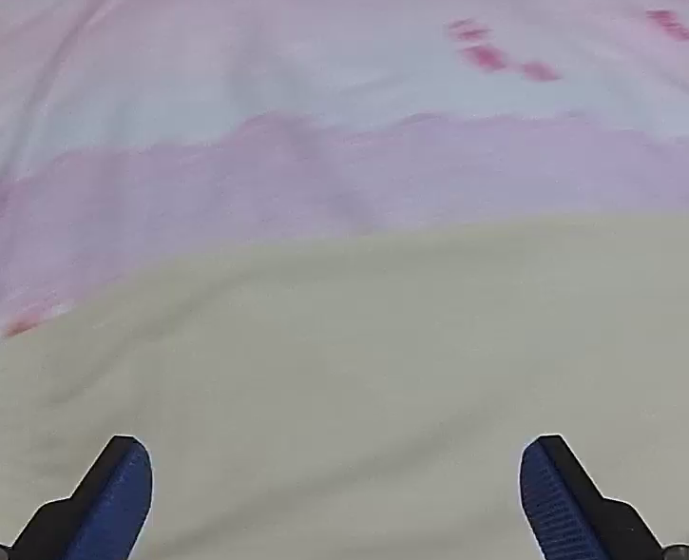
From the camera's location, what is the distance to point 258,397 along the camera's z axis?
0.324 m

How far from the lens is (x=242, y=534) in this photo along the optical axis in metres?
0.282

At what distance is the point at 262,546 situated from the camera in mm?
282

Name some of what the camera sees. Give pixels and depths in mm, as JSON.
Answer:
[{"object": "pink floral quilt", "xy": [306, 46], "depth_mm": 500}]

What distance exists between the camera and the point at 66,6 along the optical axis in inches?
21.07

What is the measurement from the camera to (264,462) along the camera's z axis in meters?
0.304

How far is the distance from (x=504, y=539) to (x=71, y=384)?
26.0 centimetres

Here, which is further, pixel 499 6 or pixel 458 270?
pixel 499 6

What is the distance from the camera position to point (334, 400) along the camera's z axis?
1.088 feet

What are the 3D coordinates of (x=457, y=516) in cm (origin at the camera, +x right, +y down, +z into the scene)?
(6.4, 13.2, 30.4)

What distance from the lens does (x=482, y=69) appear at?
1.650ft

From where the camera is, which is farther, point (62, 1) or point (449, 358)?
point (62, 1)

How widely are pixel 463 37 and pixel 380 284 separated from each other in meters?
0.303

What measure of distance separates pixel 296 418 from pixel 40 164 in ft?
0.942

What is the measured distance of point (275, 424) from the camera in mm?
317

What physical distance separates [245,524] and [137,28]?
443 mm

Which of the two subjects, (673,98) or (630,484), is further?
(673,98)

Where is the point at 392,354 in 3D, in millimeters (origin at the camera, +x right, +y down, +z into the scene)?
(29, 45, 354)
